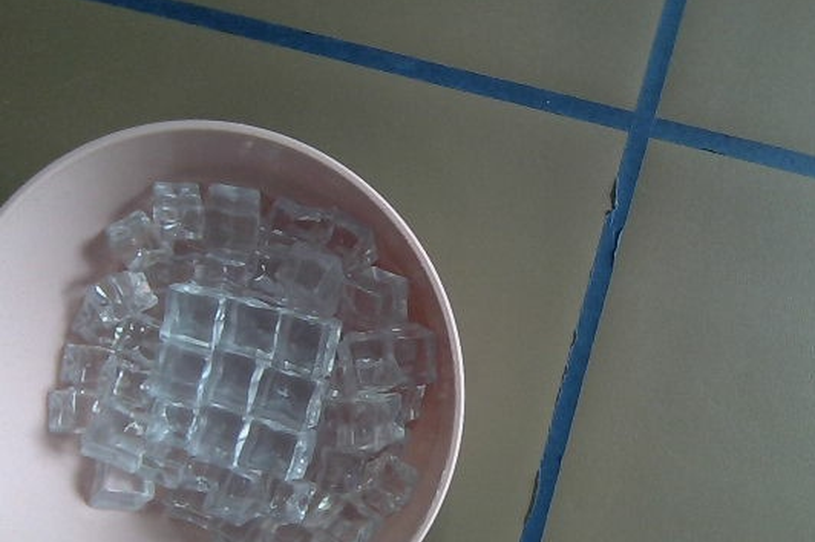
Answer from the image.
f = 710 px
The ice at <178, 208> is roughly 21 mm across.
